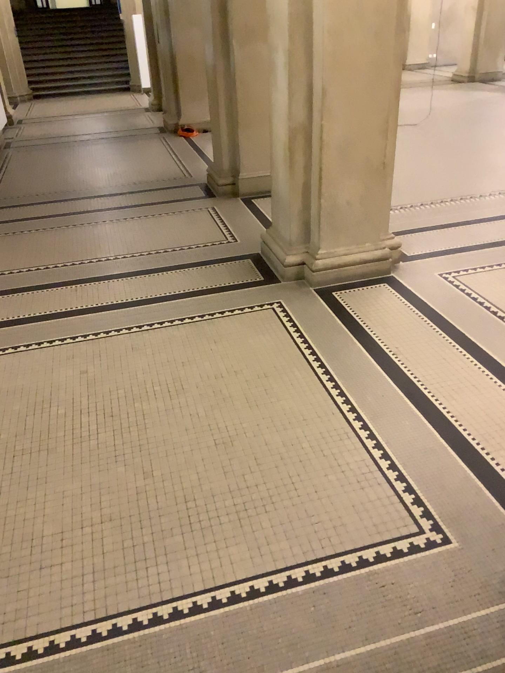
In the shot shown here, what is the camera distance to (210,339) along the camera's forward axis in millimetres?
4047

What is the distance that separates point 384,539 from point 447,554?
0.27 m

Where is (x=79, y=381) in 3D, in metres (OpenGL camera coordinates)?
(-1.13, -0.34, -3.65)

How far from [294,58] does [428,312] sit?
2118mm

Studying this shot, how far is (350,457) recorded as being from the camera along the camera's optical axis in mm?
2912

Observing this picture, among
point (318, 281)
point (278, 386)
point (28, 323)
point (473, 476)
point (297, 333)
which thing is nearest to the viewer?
point (473, 476)

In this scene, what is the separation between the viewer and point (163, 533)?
8.34 feet

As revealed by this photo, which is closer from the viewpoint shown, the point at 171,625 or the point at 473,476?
the point at 171,625

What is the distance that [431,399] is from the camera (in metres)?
3.28

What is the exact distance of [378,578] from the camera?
2281 mm

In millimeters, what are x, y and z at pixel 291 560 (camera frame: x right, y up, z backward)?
(174, -991, -2385)

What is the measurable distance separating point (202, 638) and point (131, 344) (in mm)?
2319

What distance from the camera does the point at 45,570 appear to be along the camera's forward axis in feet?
7.85

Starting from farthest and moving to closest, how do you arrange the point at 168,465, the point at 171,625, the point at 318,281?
the point at 318,281
the point at 168,465
the point at 171,625

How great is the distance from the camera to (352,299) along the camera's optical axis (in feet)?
14.6

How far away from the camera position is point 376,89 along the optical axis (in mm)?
4078

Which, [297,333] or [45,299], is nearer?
[297,333]

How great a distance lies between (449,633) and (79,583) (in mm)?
1485

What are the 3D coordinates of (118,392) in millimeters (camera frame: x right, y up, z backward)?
(-844, -397, -3525)

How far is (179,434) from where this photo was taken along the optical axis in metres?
3.14

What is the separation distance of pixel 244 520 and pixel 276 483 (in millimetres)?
271

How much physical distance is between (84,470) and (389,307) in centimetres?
256
